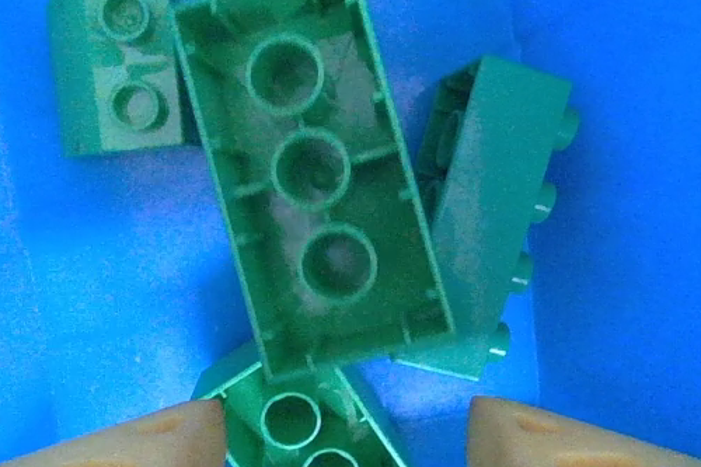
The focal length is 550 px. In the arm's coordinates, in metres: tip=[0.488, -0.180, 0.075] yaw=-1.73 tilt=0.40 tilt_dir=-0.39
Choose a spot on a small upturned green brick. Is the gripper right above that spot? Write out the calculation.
Small upturned green brick: at (314, 459)
Going straight down, the gripper lands at: (332, 378)
Offset right in the image ≈ -0.003 m
Offset up in the image ≈ -0.023 m
Image right, in the arm's axes = (cos(yaw), sin(yaw)) = (cos(-1.73), sin(-1.73)) = (-0.159, -0.987)
Image up, in the arm's axes = (-sin(yaw), cos(yaw)) = (0.987, -0.159)
Move = offset right * image right + offset up * image up = -0.003 * (-0.159, -0.987) + (-0.023) * (0.987, -0.159) = (-0.022, 0.007) m
New position = tip + move = (0.488, -0.180) + (-0.022, 0.007) = (0.466, -0.173) m
Distance to move = sqrt((-0.022)^2 + 0.007^2) = 0.023 m
Lined up (within 0.02 m)? 0.023 >= 0.02, so no
